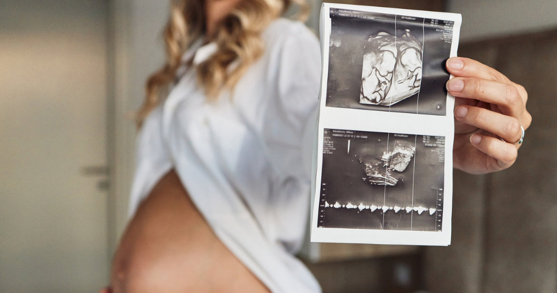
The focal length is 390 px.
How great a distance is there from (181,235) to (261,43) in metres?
0.37

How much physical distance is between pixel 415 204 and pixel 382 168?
0.16 feet

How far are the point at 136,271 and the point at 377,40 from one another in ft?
1.71

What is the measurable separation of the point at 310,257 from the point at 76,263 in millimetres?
1423

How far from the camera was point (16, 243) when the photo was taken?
1949 millimetres

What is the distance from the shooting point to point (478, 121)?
1.26 ft

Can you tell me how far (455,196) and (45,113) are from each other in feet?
6.27

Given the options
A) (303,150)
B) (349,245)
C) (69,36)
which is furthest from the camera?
(69,36)

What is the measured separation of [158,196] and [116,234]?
161 centimetres

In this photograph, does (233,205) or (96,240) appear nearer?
(233,205)

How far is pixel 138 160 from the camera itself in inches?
34.6

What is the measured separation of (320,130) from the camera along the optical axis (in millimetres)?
353

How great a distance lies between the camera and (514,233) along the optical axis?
1.09 meters

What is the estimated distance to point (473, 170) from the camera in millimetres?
449

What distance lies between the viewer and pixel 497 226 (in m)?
1.14

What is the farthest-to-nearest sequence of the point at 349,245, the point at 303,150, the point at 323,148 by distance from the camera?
the point at 349,245 > the point at 303,150 > the point at 323,148

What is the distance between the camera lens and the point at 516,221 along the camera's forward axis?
3.57 ft

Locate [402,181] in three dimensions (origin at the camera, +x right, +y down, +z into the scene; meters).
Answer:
(0.12, 0.03, 0.37)

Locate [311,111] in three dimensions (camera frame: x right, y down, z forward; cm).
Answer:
(5, -5, 54)

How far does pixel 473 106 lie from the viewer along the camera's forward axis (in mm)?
398

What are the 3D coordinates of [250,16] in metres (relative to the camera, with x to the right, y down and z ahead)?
(-0.05, -0.25, 0.77)

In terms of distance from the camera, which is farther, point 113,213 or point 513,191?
point 113,213

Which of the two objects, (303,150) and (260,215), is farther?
(260,215)
